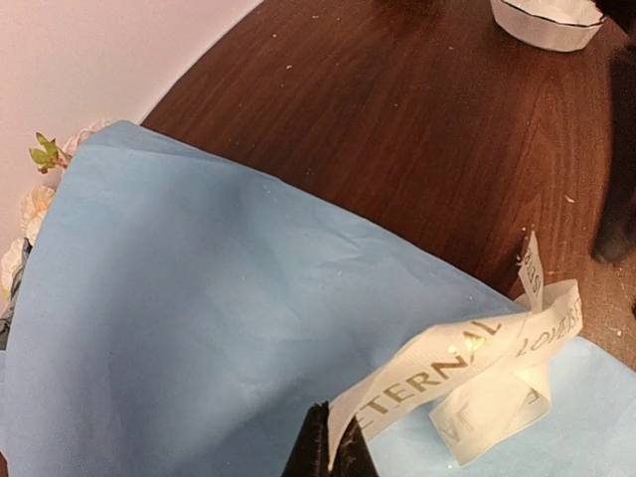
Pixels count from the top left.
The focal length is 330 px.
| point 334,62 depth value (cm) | 30.9 |
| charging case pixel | Not in this picture. |
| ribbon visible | Yes. |
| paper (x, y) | 199,298 |
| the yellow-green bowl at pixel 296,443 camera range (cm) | Not in frame. |
